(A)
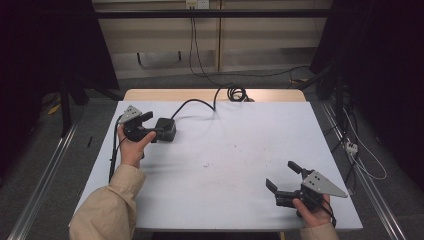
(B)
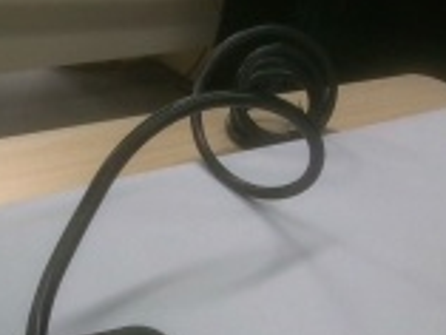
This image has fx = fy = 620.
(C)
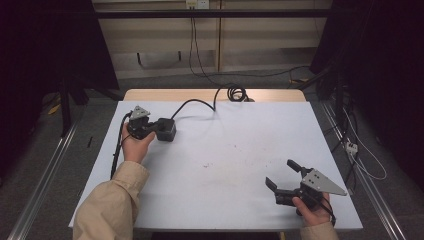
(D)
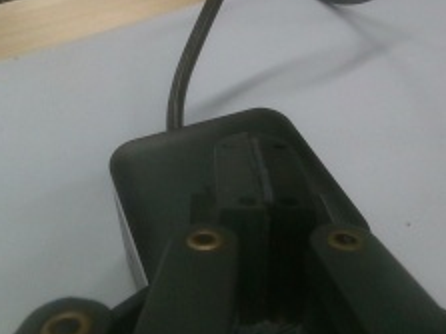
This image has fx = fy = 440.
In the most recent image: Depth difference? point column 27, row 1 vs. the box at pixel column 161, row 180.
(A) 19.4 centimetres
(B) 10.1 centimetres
A
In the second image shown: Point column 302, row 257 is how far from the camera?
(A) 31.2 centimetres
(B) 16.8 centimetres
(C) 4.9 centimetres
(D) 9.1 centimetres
A
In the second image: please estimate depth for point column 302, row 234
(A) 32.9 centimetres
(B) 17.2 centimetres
A
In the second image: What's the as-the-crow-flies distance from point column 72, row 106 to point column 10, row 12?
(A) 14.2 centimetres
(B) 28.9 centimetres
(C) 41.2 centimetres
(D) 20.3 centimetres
C
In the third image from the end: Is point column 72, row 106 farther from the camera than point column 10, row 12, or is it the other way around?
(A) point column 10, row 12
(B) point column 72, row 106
B
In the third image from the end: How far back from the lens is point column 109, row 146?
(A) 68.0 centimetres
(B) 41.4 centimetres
B
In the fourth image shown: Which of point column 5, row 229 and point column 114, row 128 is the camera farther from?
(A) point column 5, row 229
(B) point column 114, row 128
B
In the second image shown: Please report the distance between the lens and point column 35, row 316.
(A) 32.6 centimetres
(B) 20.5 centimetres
B
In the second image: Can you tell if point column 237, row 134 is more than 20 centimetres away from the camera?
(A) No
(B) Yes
B
